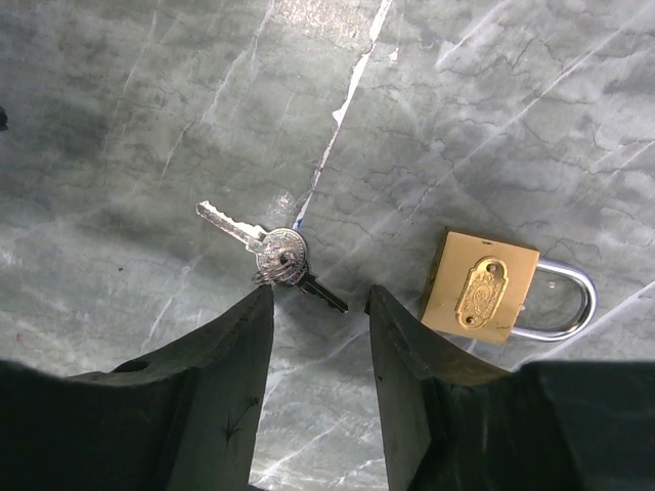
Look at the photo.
Operator: If something is placed just left of the small metal key near (278,250) in the picture, is it on the side of the small metal key near (278,250) that faces the brass padlock?
Robot: no
Operator: Starting at the middle of the photo, does the path to the brass padlock head away from or towards the left border?
Robot: away from
